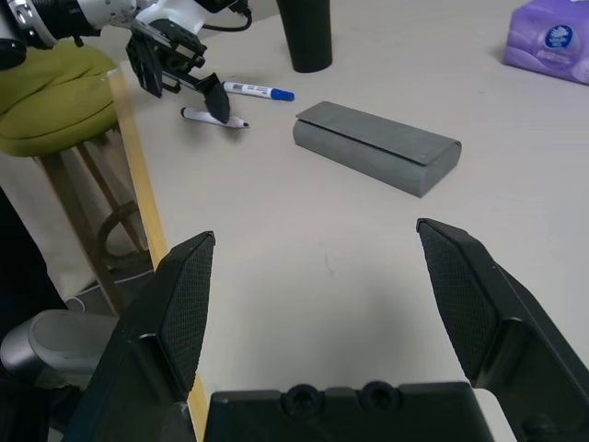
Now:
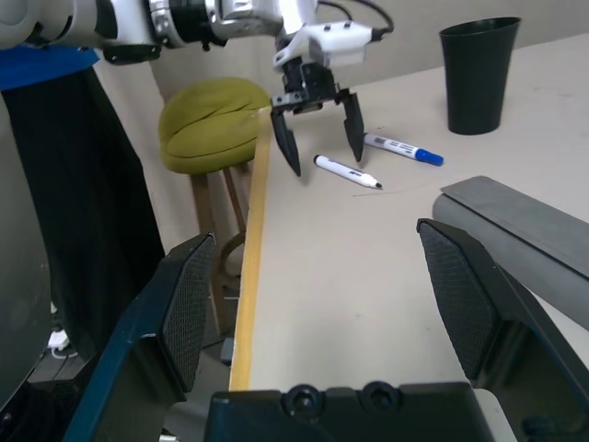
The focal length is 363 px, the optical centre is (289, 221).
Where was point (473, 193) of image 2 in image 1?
[320, 115]
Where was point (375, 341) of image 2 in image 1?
[270, 236]
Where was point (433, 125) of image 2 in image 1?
[280, 68]
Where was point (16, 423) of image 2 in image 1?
out of view
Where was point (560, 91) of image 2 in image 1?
[372, 29]
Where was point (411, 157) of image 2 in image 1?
[268, 97]
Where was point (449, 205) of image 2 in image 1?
[305, 128]
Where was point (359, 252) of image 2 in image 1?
[242, 179]
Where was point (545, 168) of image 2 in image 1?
[368, 91]
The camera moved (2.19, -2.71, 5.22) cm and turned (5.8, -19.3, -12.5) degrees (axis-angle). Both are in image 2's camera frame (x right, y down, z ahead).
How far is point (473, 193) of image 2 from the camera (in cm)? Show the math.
Same point in image 1: (320, 115)
Lens distortion: small
Corrected for the turn = (320, 115) rotated by (-5.8, 19.3, 12.5) degrees = (470, 169)
Parallax in y = 169 - 193 = -24 px
Pixels from centre = 169 - 221 = -52 px
Depth = (focal length · move down - pixels from centre · move ahead) / parallax = (363 · (-2.71) - (-52) · 5.22) / (-24) = (-983.73 - (-271.44)) / (-24) = -712.29 / (-24) = 29.7 cm
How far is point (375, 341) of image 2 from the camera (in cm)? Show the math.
Same point in image 1: (270, 236)
Lens distortion: small
Corrected for the turn = (270, 236) rotated by (-5.8, 19.3, 12.5) degrees = (387, 284)
Parallax in y = 284 - 341 = -57 px
Pixels from centre = 284 - 221 = 63 px
Depth = (focal length · move down - pixels from centre · move ahead) / parallax = (363 · (-2.71) - 63 · 5.22) / (-57) = (-983.73 - 328.86) / (-57) = -1312.59 / (-57) = 23.0 cm
